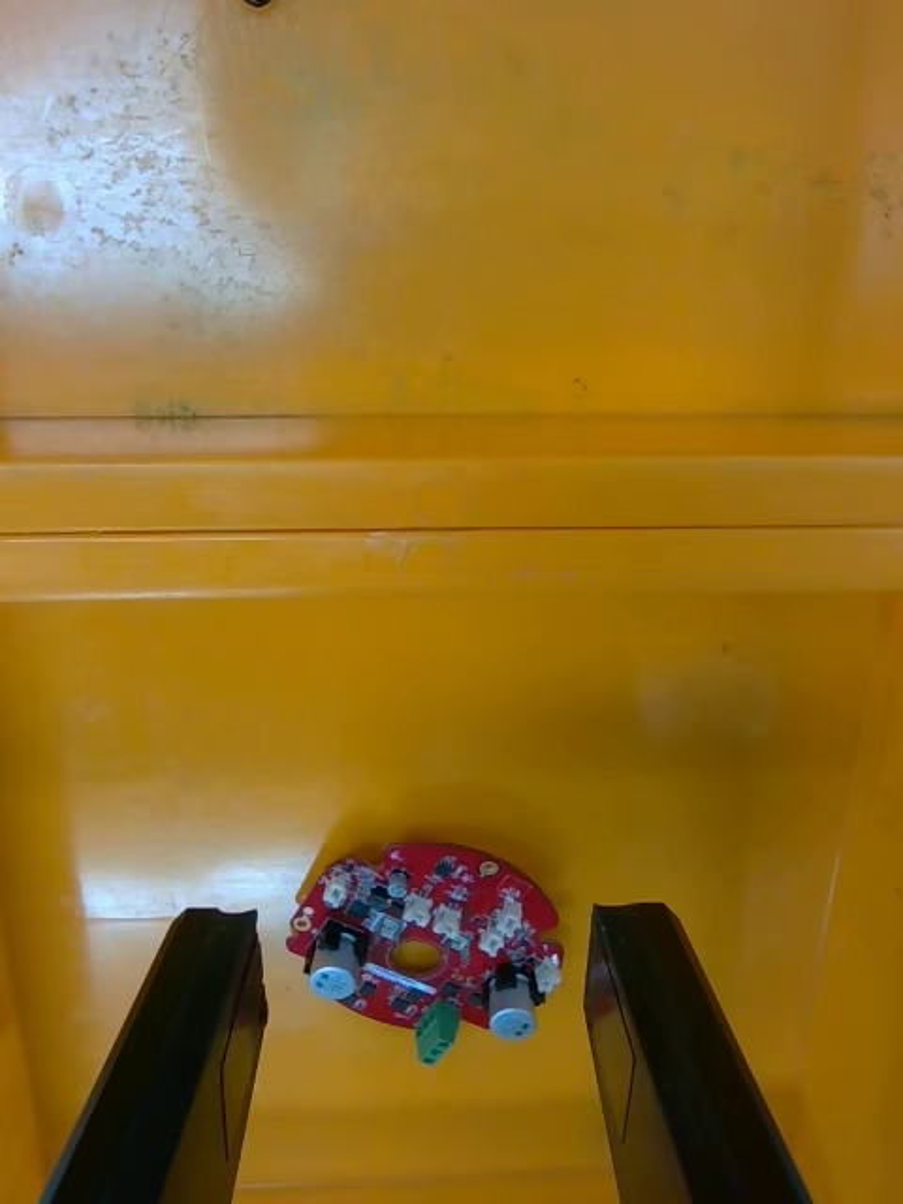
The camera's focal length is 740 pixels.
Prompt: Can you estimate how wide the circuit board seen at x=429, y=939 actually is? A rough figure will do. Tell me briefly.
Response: Somewhere near 9 cm.

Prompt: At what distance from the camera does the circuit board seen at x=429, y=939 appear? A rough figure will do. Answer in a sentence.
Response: That's 25 cm.

